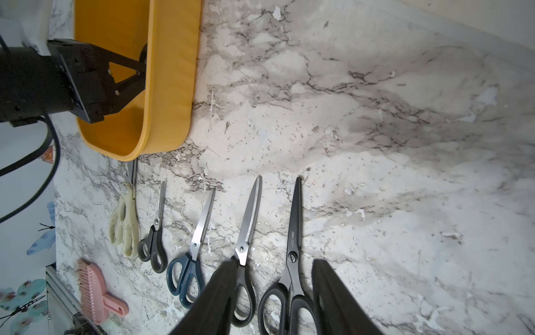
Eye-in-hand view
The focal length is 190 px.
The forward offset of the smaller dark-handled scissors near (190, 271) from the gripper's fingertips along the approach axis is 10 cm.
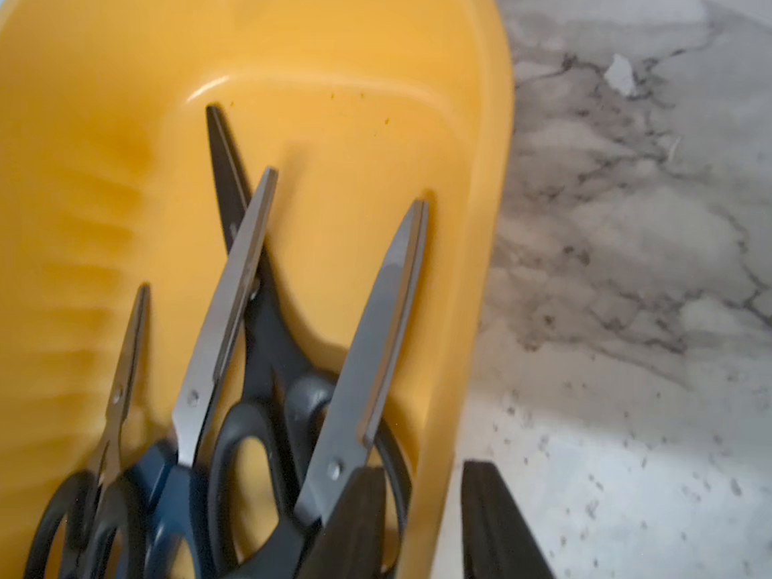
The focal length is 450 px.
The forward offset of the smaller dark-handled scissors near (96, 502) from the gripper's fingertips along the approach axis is 4 cm.
